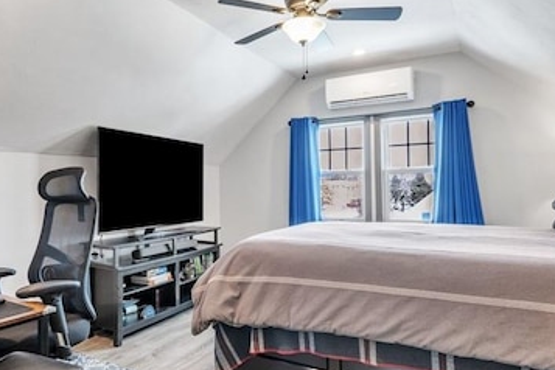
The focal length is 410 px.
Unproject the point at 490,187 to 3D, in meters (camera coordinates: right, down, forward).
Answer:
(2.04, 0.02, 4.32)

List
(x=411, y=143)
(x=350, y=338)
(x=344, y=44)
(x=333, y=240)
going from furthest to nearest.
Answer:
(x=411, y=143), (x=344, y=44), (x=333, y=240), (x=350, y=338)

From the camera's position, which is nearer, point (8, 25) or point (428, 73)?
point (8, 25)

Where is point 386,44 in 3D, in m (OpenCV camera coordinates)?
(0.97, -1.31, 3.96)

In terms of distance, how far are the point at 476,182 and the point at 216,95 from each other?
106 inches

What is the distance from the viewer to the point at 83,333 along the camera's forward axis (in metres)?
2.04

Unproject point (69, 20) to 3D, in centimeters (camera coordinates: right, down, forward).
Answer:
(-128, -100, 236)

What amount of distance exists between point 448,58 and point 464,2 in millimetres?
1417

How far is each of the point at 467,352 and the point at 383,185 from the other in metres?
3.11

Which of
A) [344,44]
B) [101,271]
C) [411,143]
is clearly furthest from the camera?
[411,143]

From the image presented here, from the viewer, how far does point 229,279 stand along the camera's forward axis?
219 centimetres

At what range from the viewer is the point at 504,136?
4.26 m

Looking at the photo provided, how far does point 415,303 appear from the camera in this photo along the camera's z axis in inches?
72.7

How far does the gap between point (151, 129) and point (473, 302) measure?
303 cm

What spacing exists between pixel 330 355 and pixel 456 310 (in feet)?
2.02

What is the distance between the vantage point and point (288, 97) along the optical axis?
5077mm

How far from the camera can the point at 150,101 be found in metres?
3.45

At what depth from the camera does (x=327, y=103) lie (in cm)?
471

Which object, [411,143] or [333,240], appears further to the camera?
[411,143]

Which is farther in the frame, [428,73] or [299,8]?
[428,73]

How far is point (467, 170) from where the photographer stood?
423 cm

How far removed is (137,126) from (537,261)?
3067 mm

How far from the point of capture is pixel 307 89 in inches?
195
